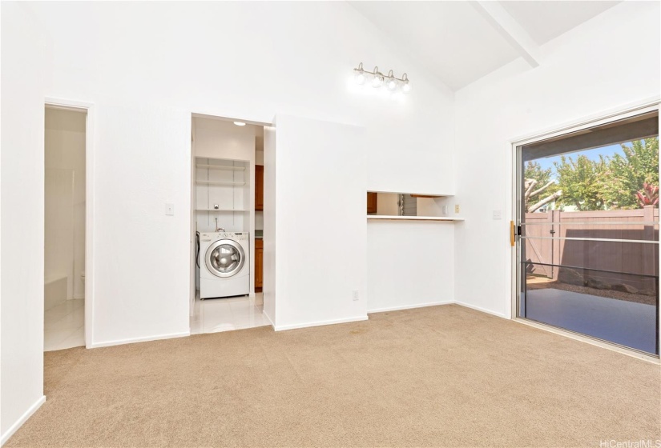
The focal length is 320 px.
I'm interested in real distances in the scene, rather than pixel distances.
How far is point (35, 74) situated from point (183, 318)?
213cm

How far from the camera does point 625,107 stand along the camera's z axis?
2.59 metres

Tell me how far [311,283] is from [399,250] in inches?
51.8

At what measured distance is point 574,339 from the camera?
2920 mm

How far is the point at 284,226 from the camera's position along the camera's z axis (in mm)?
3191

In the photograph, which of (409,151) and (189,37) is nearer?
(189,37)

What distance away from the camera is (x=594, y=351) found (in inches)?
104

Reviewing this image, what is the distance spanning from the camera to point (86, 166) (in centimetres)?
271

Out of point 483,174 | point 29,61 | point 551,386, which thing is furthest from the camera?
point 483,174

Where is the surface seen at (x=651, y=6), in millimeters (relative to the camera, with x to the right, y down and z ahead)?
(2484, -1688, 2459)

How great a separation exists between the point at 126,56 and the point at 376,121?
263 cm

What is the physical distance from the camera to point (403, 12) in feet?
11.7

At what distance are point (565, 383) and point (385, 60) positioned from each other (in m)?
3.71

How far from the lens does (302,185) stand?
10.7 feet

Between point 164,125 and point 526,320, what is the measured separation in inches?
166

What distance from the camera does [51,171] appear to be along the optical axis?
434 centimetres

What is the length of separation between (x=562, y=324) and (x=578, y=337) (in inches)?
9.1

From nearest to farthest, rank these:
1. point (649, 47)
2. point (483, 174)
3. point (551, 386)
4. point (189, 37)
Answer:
point (551, 386) → point (649, 47) → point (189, 37) → point (483, 174)

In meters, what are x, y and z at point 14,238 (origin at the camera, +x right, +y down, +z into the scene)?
(-1.59, 0.07, 1.60)

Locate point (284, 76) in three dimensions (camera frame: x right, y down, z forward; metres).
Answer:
(-0.50, -1.61, 3.46)

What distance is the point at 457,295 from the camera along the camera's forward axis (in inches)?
169

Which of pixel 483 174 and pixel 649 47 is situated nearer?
pixel 649 47

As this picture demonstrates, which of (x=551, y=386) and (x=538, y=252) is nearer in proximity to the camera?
(x=551, y=386)
